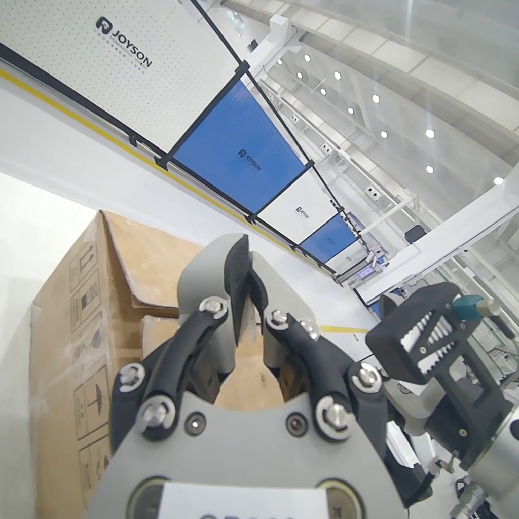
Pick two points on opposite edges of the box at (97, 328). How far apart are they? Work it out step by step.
Real span ≈ 22.0 cm
Edge pixels: (34, 456), (149, 227)
Apparent span = √((149 − 34)² + (456 − 227)²) = 256 px
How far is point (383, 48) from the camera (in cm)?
574.3
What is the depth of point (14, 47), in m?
1.334
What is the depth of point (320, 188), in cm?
346.1
